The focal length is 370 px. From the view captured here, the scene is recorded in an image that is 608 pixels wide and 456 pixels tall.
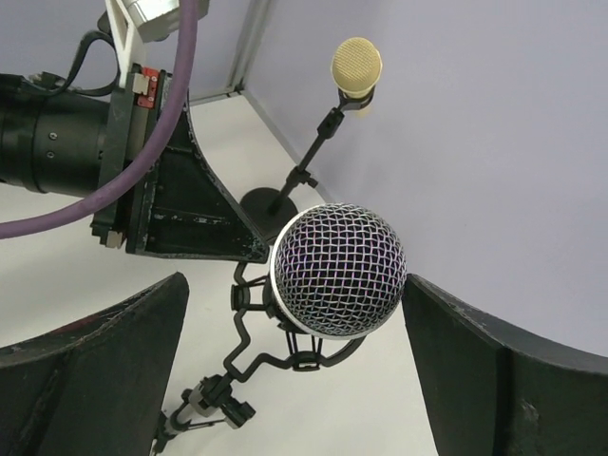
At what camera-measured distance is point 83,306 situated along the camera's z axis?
48.9 centimetres

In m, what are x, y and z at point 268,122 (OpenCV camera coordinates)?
(-0.077, -0.236, 0.804)

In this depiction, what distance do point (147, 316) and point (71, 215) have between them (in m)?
0.083

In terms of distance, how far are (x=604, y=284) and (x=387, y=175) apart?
1.162ft

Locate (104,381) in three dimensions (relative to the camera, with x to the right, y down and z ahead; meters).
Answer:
(-0.045, 0.034, 0.084)

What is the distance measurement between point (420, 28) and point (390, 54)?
0.194 ft

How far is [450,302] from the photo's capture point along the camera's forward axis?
110mm

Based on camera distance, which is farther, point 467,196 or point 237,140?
point 237,140

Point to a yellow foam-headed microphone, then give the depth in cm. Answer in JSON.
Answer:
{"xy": [356, 65], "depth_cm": 34.1}

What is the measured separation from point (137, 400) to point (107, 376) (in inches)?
0.79

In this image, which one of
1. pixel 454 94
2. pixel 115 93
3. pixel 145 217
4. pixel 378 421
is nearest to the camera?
pixel 115 93

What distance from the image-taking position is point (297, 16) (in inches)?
26.30

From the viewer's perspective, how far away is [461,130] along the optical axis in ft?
1.790

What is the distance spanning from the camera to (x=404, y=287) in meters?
0.145

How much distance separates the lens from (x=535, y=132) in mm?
478

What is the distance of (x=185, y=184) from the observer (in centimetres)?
21.6

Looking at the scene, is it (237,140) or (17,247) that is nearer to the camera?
(17,247)

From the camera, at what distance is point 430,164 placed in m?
0.603
